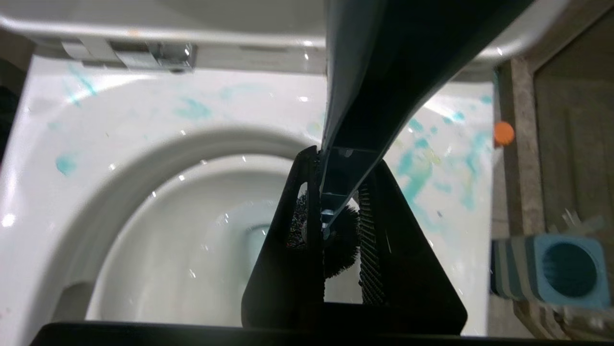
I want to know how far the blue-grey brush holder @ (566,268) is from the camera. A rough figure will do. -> Approximately 46 cm
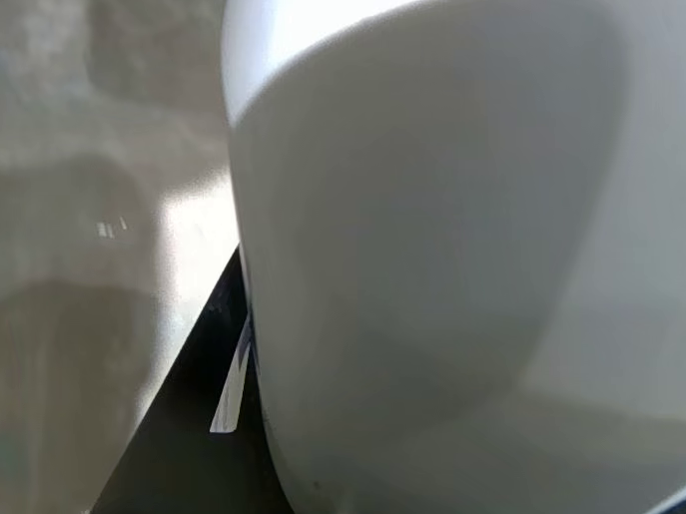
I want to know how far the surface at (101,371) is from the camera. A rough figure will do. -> Approximately 31 cm
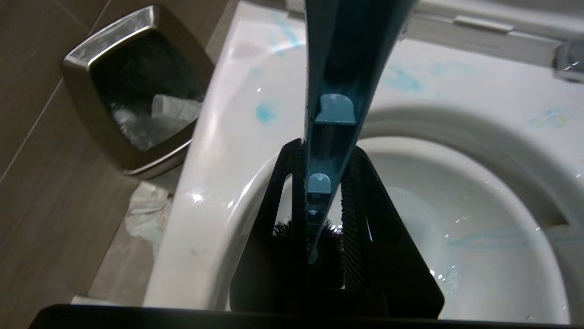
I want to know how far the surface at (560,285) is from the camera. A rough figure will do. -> Approximately 25 cm
